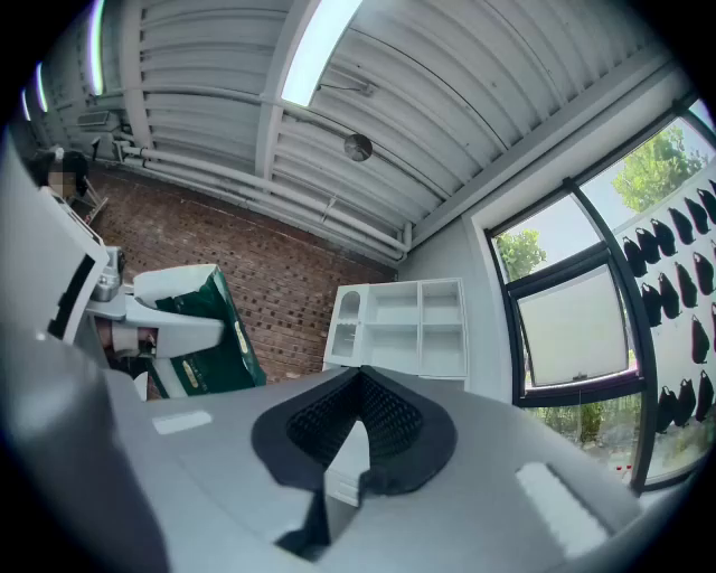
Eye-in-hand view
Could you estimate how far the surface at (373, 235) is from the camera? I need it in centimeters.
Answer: 164.1
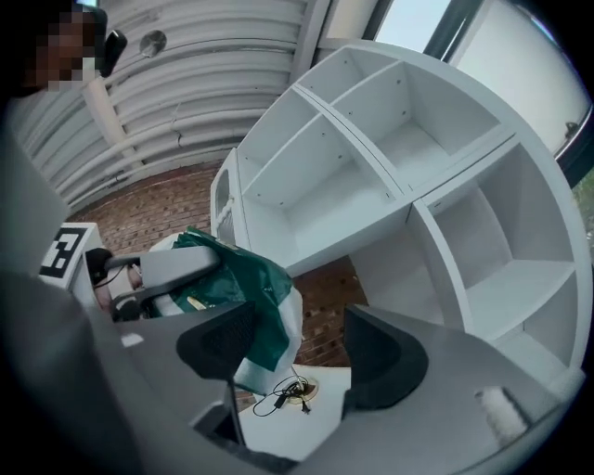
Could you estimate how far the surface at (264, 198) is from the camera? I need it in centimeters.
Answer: 55.0
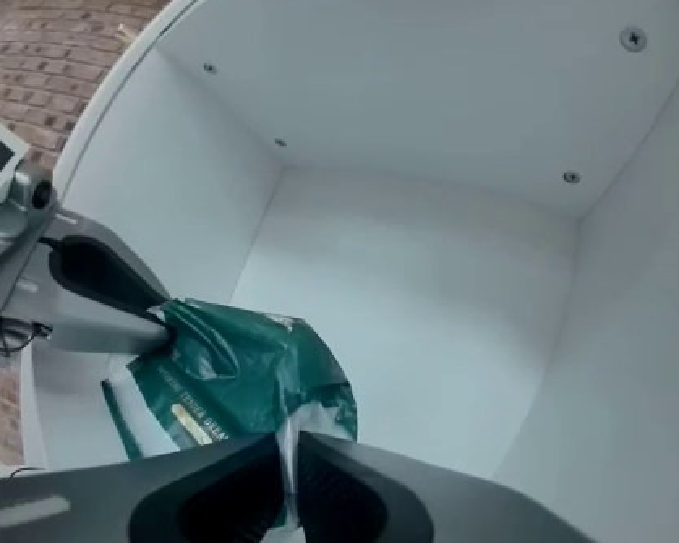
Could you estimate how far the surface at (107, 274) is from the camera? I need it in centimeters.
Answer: 12.4
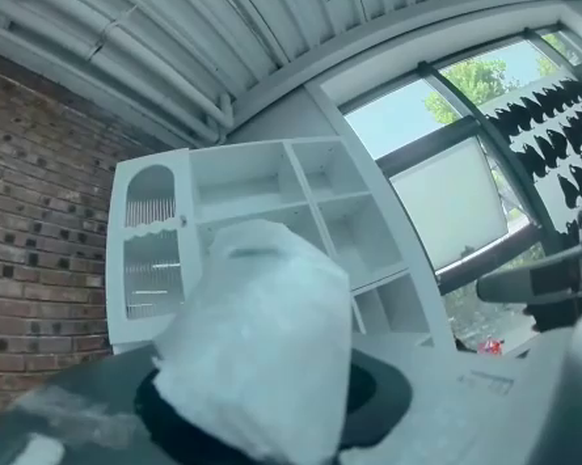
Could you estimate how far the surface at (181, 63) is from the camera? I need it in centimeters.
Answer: 97.3
